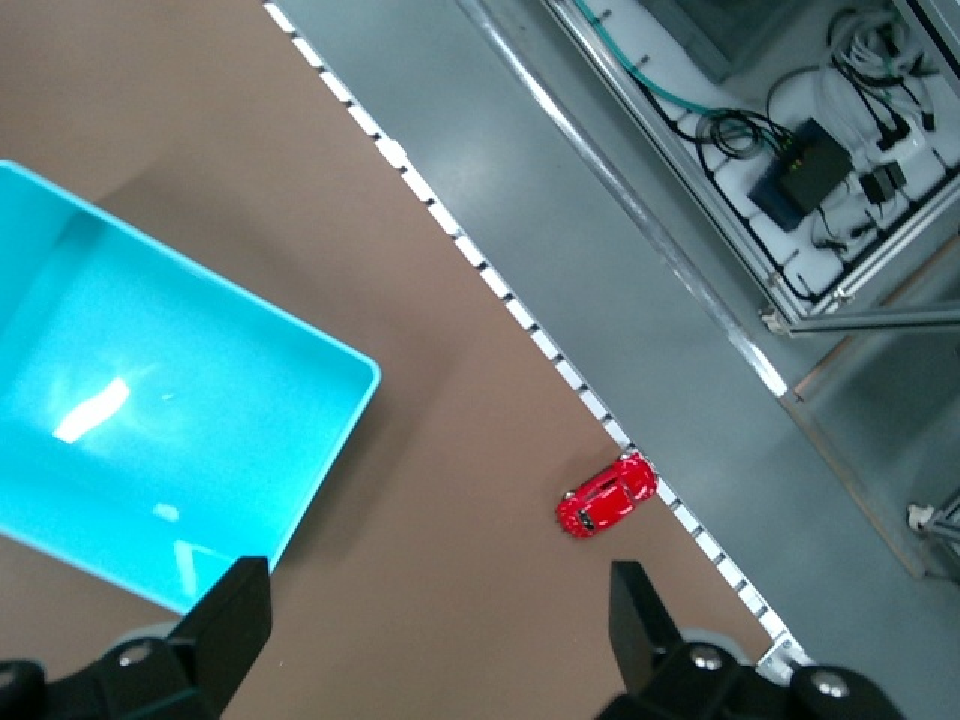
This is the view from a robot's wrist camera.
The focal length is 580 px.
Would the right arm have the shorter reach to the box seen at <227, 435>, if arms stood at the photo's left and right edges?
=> no
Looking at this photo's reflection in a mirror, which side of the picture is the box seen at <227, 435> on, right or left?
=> right
